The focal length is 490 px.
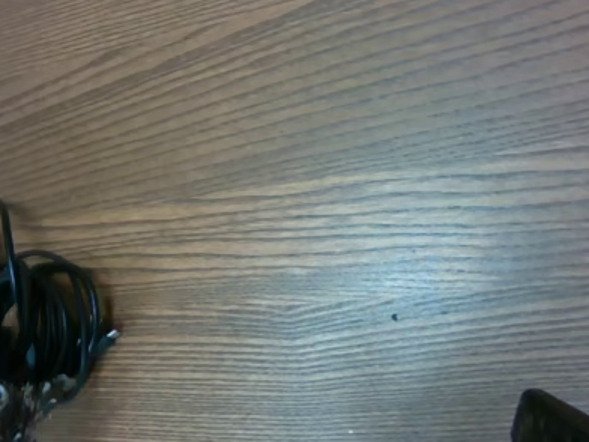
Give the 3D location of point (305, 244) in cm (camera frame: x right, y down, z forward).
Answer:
(0.6, 1.4, 28.4)

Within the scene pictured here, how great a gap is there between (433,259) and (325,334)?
0.236 feet

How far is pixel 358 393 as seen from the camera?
0.261 metres

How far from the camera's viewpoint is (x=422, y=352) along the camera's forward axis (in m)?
0.256

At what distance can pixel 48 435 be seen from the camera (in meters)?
0.305

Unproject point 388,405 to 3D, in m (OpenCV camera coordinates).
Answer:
(0.049, 0.097, 0.255)

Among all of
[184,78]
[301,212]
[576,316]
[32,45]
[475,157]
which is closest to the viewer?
[576,316]

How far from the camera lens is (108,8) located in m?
0.360

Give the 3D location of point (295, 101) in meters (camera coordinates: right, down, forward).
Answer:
(0.000, -0.074, 0.304)

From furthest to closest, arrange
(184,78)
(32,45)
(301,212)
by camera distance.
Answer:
1. (32,45)
2. (184,78)
3. (301,212)

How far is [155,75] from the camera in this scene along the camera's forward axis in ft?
1.104

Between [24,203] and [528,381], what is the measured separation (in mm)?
341

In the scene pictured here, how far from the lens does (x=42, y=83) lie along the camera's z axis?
0.364 meters

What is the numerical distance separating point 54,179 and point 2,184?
0.160 ft

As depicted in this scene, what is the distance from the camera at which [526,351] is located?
24.3 cm

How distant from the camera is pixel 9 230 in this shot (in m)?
0.332

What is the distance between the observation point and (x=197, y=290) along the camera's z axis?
0.974 feet

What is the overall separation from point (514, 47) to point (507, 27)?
0.042ft

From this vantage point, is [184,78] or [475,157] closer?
[475,157]

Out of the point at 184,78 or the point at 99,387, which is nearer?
the point at 99,387

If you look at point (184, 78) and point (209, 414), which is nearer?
point (209, 414)

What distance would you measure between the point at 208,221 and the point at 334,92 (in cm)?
11.1

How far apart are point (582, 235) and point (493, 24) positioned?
4.98 inches
